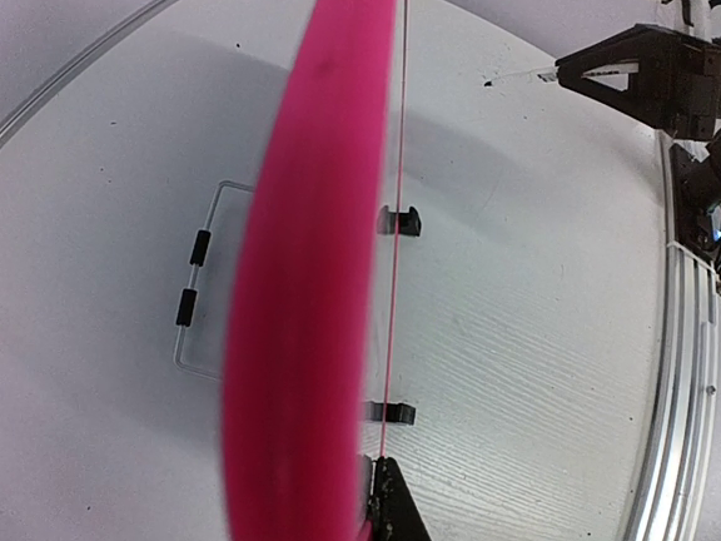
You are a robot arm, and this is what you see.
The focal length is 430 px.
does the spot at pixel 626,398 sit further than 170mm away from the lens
Yep

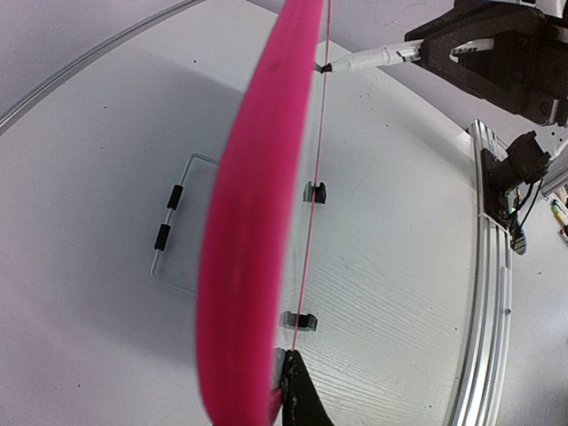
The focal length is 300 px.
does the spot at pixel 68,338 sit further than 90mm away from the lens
Yep

